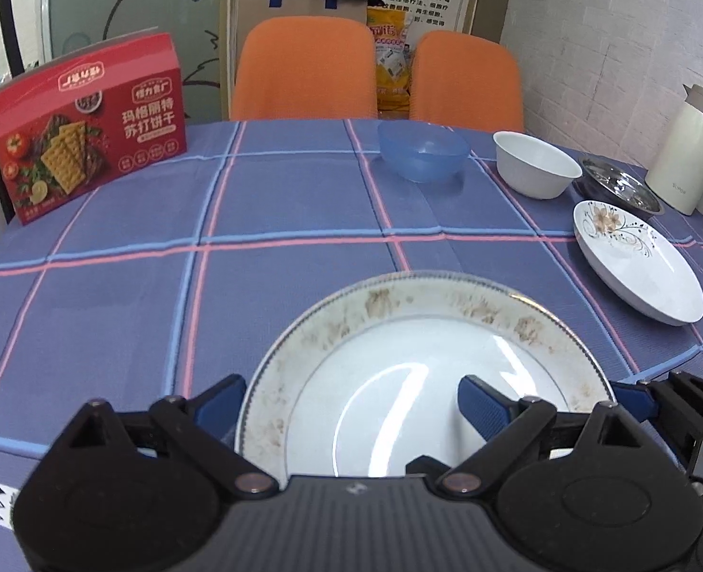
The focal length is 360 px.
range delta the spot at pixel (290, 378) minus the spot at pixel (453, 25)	-0.94 meters.
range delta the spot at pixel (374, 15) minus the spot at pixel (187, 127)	0.55 meters.
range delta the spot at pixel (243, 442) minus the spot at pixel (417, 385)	-0.04 meters.
